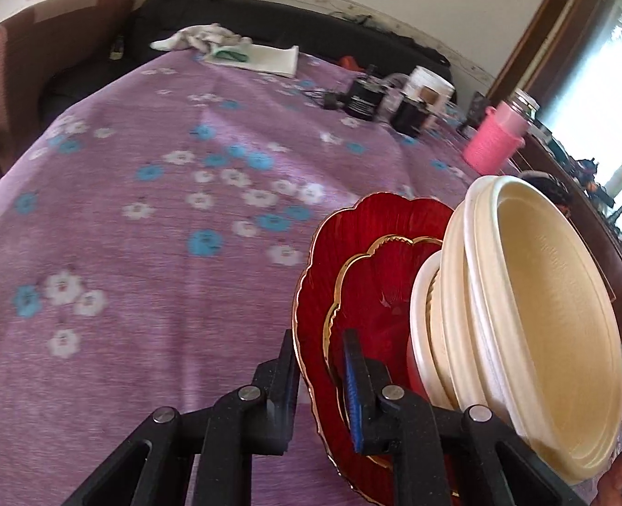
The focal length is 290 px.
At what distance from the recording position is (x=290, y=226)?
214mm

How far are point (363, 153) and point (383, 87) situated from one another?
17.5 cm

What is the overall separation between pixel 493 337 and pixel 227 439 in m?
0.078

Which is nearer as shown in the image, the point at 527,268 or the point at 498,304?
the point at 498,304

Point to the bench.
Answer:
(140, 229)

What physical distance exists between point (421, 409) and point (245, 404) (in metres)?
0.047

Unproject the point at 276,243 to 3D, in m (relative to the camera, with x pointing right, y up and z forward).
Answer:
(-0.024, 0.007, 0.199)

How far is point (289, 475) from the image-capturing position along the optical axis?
107mm

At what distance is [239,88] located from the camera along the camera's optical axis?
1.165 feet

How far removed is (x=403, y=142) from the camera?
398mm

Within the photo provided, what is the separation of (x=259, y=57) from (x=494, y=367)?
23.92 inches

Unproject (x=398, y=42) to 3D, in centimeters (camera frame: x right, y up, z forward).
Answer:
(46.3, 116.1, 119.5)

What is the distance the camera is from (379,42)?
3.788 ft

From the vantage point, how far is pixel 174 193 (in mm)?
198

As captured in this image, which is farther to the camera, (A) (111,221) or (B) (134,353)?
(A) (111,221)

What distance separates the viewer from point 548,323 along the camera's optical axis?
0.422 ft

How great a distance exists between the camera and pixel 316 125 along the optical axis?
33.1 centimetres

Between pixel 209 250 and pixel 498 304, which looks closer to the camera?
pixel 498 304
